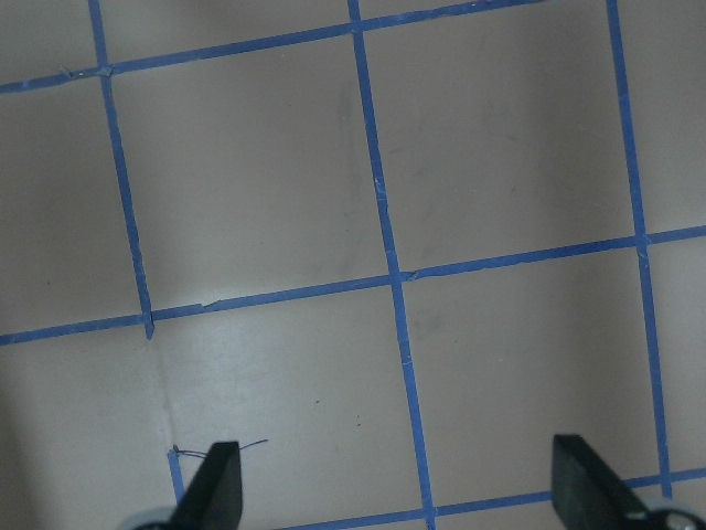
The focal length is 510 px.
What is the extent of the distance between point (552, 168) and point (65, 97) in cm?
46.9

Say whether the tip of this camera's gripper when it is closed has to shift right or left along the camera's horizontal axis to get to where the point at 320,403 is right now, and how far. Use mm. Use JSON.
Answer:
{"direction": "left", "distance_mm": 46}

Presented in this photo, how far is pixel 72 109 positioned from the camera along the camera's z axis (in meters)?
0.49

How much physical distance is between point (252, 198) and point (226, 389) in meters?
0.19

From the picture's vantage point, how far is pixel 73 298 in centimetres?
50.5

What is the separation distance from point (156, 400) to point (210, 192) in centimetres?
21.4

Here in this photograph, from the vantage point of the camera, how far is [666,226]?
0.49 metres

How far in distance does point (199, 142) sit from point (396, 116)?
19.0cm

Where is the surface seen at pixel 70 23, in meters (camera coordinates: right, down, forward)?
(-0.271, -0.229, 0.484)

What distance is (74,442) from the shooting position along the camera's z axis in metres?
0.52

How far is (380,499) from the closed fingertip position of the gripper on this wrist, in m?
0.40

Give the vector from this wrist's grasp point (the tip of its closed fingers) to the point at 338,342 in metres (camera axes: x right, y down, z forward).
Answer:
(-0.029, 0.019, 0.344)

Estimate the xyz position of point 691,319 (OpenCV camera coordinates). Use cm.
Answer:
(32.6, 5.3, 49.6)

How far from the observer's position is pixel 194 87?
1.597 feet

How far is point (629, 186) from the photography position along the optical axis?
487 mm

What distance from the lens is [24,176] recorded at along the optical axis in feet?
1.63

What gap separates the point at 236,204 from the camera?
0.49 metres

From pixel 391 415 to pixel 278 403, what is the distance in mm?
112

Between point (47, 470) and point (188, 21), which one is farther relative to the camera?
point (47, 470)

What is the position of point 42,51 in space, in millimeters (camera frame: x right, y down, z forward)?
(-298, -204, 486)

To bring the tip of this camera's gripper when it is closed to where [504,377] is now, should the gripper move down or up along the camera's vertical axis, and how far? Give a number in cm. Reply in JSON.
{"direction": "down", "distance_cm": 5.2}

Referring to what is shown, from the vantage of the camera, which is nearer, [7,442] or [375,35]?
[375,35]

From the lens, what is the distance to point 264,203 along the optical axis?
494mm

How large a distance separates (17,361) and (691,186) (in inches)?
26.78
